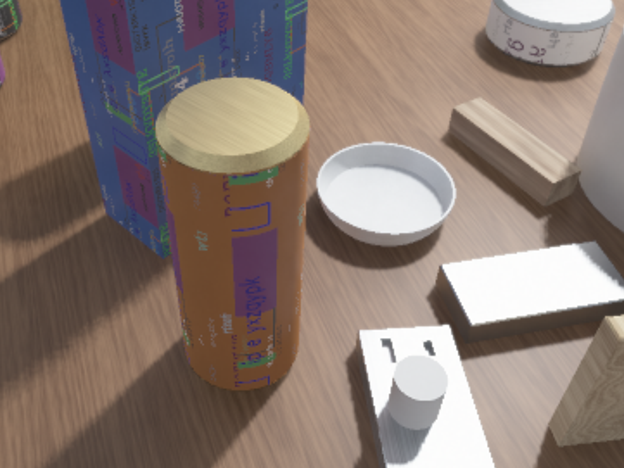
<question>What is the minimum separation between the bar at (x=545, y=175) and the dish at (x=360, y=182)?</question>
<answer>Approximately 4.2 centimeters.</answer>
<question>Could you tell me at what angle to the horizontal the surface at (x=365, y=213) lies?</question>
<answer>Approximately 0 deg.</answer>
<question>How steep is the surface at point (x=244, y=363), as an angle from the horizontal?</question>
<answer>Approximately 90 deg.</answer>
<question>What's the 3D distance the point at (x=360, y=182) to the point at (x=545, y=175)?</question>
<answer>Approximately 10.2 centimeters.</answer>
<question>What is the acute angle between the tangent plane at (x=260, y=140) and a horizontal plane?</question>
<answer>Approximately 1 deg.</answer>
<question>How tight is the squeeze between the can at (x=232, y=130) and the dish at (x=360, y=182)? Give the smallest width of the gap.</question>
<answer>Approximately 5.9 centimeters.</answer>
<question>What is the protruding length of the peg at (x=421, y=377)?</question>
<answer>Approximately 2.2 centimeters.</answer>
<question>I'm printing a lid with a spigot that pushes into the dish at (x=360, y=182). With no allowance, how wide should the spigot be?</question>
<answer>Approximately 7.3 centimeters.</answer>
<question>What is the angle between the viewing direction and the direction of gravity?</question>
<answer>Approximately 45 deg.</answer>
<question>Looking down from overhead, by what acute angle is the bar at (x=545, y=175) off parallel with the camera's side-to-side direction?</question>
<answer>Approximately 57 deg.</answer>
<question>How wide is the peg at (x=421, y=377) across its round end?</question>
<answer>Approximately 2.1 centimeters.</answer>
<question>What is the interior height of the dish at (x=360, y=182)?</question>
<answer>Approximately 1.2 centimeters.</answer>
